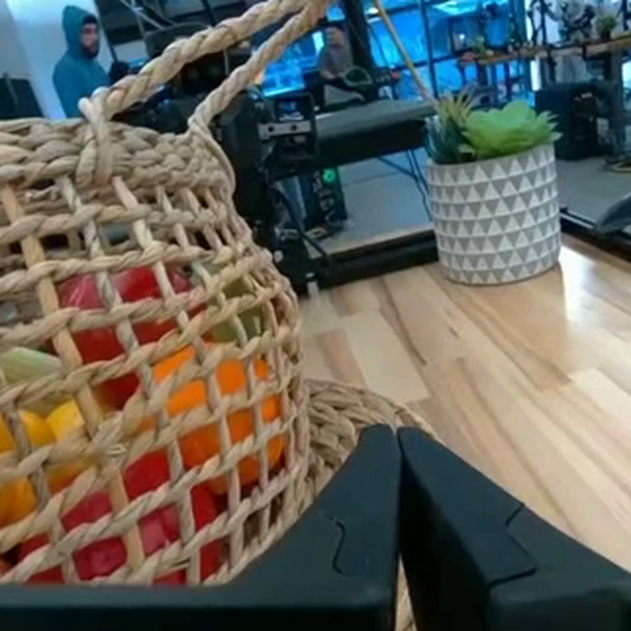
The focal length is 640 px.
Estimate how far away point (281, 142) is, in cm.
57.7
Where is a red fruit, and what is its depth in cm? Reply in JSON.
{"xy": [136, 285], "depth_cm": 25.4}
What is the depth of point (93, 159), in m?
0.255
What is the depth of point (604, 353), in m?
0.477
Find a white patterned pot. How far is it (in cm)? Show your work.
Position in the image: (492, 196)
Edges: (436, 228), (557, 208)
Apparent size = √((557 − 436)² + (228 − 208)²) = 123 px
Actual size ≈ 12.3 cm
Depth = focal length × actual size / apparent size = 640 × 12.3 / 123 = 64.0 cm
